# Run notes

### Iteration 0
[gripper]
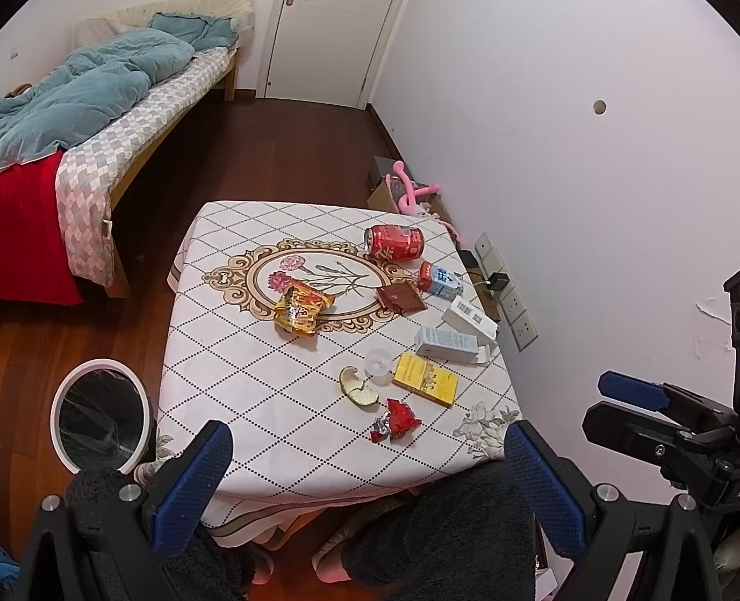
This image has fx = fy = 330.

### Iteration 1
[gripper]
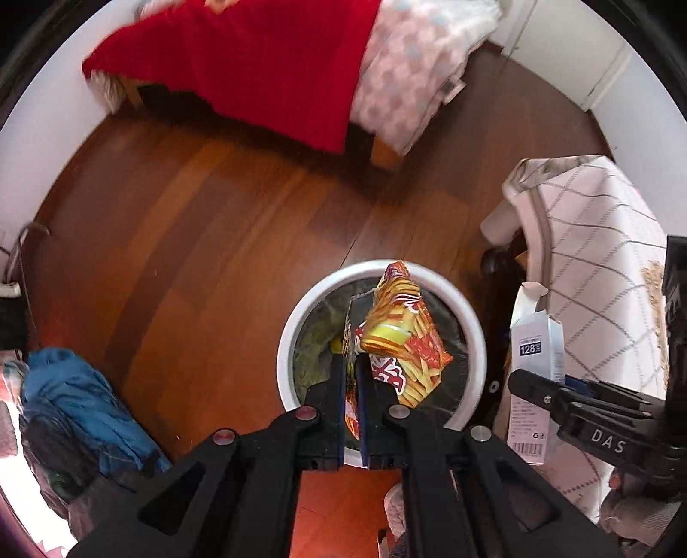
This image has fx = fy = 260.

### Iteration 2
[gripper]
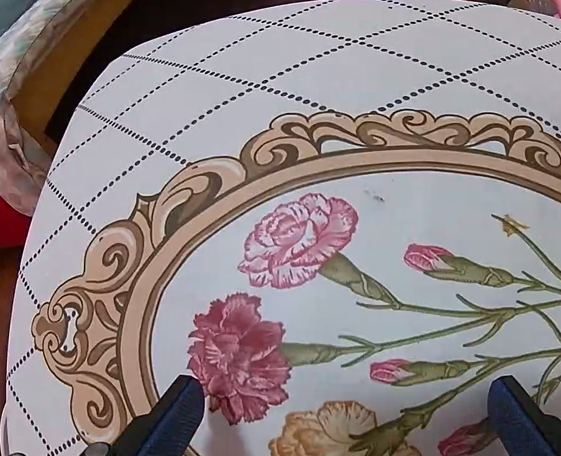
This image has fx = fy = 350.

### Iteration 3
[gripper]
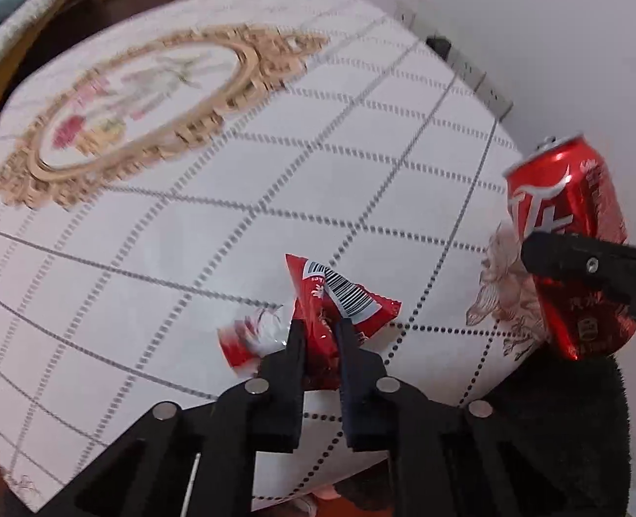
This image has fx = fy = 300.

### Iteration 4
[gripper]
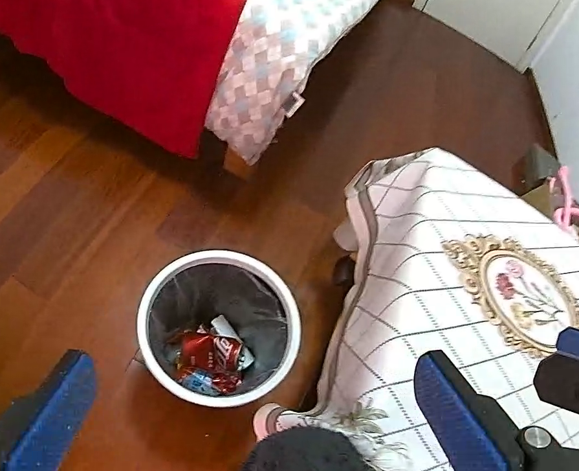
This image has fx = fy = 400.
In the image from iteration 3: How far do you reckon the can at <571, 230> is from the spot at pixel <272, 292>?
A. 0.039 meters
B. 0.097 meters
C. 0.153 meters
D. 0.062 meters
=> C
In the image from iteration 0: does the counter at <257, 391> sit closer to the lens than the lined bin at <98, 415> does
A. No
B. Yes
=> B
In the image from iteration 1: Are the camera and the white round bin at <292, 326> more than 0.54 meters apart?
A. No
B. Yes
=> A
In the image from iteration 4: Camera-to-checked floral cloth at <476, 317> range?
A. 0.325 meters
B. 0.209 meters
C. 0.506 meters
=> C
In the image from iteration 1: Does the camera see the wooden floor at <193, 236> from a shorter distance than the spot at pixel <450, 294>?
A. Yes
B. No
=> B
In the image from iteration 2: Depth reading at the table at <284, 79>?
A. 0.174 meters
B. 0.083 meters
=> A
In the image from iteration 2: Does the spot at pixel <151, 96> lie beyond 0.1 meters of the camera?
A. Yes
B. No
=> A
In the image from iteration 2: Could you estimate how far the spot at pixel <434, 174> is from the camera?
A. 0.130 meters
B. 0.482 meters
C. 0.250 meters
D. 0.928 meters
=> A
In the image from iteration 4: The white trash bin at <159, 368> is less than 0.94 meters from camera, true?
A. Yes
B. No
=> A
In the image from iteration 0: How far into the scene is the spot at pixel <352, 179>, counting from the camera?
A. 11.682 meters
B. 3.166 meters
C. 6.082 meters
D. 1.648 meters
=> D
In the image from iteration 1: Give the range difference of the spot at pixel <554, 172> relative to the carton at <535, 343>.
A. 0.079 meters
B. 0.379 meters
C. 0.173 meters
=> C
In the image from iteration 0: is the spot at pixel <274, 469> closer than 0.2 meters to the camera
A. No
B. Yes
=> A
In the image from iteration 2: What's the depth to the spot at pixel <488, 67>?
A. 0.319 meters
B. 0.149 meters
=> B
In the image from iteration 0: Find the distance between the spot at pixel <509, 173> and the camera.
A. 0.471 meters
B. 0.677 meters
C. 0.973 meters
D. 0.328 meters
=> C
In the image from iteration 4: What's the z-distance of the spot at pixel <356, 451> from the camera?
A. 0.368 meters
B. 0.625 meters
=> A
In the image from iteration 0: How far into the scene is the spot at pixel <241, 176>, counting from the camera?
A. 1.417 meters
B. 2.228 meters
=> A
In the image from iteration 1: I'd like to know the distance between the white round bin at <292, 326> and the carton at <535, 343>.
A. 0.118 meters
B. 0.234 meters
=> B
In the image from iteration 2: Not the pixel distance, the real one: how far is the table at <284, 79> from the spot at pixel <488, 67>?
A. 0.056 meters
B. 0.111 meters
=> B
